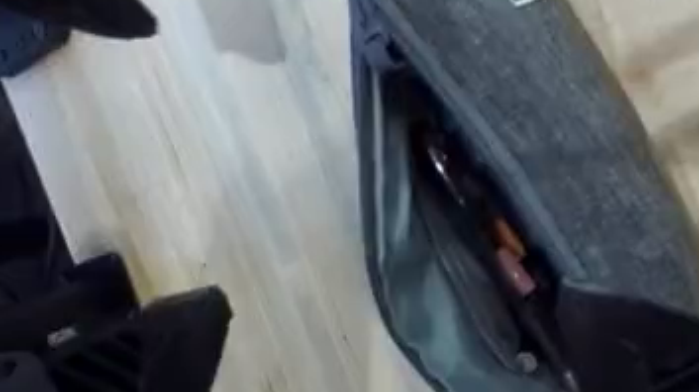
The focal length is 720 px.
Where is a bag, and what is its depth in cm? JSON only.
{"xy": [496, 121], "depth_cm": 25.3}
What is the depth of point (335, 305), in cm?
40.2
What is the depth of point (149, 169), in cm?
43.5
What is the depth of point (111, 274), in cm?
45.2
